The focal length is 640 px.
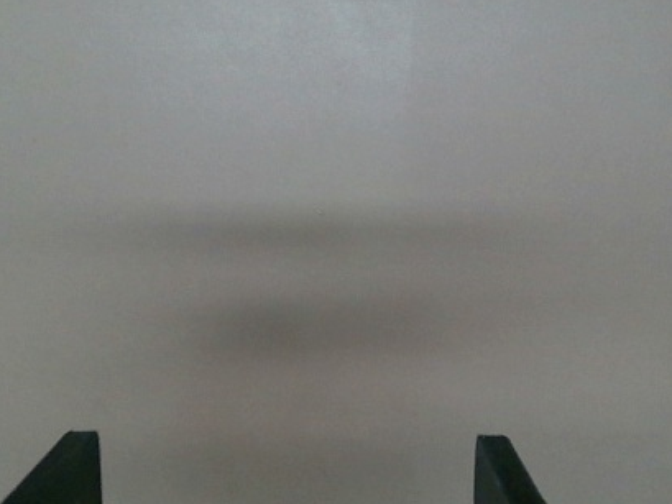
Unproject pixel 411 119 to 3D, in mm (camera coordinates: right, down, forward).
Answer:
(64, -112, 532)

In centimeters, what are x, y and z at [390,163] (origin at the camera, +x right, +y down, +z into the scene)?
(4.6, -7.6, 54.1)

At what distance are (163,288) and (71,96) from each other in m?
0.18

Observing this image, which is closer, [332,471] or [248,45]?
[248,45]

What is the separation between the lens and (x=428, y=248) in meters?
0.56

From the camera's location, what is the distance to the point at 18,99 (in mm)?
522

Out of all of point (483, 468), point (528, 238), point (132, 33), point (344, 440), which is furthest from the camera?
point (344, 440)

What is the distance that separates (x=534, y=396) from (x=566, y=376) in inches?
1.32

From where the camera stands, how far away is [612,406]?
598mm

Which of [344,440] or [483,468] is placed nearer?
[483,468]

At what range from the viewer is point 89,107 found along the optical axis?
52.4cm

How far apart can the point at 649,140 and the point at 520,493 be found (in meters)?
0.50

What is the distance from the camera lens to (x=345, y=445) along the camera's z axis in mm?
602

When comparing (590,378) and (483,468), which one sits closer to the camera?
(483,468)

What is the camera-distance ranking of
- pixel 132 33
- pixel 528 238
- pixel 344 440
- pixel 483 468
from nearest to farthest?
1. pixel 483 468
2. pixel 132 33
3. pixel 528 238
4. pixel 344 440

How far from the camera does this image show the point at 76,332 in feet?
1.87

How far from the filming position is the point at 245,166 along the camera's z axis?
1.767ft

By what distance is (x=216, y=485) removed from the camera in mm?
609

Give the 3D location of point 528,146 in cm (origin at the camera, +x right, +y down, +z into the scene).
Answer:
(16.4, -9.0, 54.0)

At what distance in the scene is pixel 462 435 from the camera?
60.2 centimetres

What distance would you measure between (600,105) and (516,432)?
0.998 feet

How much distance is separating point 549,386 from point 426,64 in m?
0.31

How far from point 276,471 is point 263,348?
122mm
